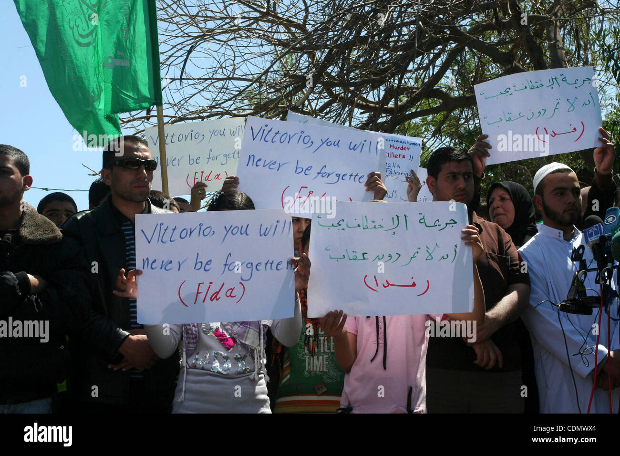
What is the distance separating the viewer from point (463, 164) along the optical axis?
3.49m

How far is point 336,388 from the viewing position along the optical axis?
3.15 metres

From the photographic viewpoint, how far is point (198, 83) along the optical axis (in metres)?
5.93

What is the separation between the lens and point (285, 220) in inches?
107

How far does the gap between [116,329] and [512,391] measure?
6.23 feet

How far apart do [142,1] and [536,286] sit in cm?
283

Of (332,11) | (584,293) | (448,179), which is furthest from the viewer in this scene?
(332,11)

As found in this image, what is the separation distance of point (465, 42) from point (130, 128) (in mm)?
3291

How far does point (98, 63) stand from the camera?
358cm

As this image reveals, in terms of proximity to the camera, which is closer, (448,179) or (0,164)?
(0,164)

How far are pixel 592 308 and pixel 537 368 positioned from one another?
18.8 inches

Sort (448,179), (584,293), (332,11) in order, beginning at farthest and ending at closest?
(332,11) → (448,179) → (584,293)

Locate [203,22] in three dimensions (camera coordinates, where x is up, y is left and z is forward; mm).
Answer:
(2044, 1054, 6164)

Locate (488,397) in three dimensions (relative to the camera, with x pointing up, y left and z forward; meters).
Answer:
(-0.81, -0.86, 2.99)

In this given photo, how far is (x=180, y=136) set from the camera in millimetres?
4609

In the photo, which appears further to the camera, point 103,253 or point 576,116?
point 576,116

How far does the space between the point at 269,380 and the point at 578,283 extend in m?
1.52

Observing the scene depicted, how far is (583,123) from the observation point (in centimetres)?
381

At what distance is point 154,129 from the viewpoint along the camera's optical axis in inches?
183

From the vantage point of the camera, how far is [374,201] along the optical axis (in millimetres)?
3148

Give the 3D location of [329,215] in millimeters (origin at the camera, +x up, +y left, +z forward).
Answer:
(55, -88, 2832)

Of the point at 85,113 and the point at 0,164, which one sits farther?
the point at 85,113

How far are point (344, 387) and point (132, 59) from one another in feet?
7.38
